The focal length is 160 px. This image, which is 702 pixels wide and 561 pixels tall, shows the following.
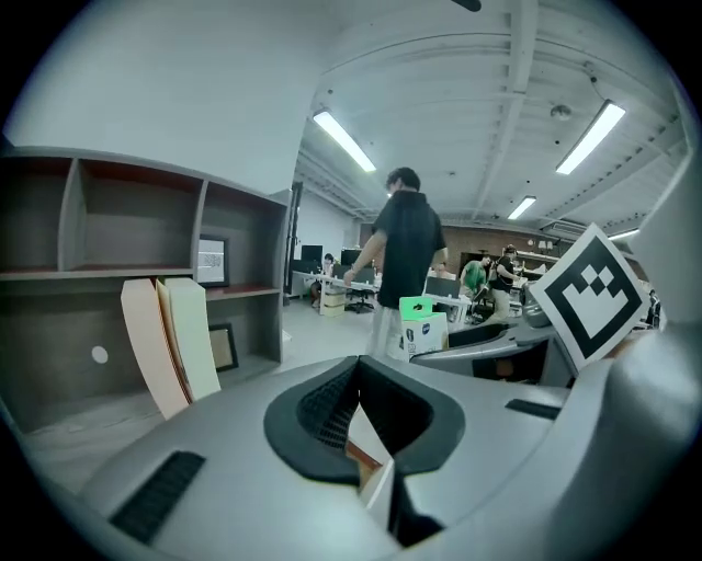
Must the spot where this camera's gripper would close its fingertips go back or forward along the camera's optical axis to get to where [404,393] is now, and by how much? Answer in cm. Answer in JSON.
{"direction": "back", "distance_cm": 4.4}

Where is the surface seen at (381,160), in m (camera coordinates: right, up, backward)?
(0.468, 2.006, -2.457)

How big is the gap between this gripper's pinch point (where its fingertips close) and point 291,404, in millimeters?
65

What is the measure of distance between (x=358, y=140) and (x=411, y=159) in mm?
925

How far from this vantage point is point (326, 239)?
13.941 ft

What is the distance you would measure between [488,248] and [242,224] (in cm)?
535.7

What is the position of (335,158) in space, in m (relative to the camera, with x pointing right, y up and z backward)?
(-0.315, 2.040, -2.451)

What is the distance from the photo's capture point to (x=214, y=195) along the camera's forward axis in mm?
356

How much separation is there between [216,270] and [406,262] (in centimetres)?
84.2

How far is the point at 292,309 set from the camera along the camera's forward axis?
3104 millimetres

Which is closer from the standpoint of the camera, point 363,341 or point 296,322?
point 363,341

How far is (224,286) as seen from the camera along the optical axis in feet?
1.417

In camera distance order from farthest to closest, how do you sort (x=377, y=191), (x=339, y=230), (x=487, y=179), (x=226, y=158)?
(x=339, y=230) > (x=377, y=191) > (x=487, y=179) > (x=226, y=158)

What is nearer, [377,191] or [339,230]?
[377,191]

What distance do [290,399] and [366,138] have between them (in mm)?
2782

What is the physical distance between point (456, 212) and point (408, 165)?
2.276m

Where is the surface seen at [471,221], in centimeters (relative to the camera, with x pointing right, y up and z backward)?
(333.7, 159.6, -400.2)

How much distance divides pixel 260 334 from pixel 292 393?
633mm

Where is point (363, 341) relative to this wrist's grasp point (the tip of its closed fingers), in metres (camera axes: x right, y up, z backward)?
(0.132, -0.841, -2.123)

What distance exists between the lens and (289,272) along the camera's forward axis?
9.871ft

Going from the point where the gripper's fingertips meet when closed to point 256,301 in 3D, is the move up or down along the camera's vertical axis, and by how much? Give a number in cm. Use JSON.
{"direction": "down", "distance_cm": 3.6}

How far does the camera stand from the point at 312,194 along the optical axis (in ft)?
11.881

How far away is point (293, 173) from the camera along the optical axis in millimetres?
594

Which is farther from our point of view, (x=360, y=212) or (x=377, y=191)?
(x=360, y=212)

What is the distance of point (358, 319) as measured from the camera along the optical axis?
121.67 inches

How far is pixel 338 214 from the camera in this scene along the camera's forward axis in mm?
4499

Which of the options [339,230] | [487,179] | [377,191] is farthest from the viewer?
[339,230]
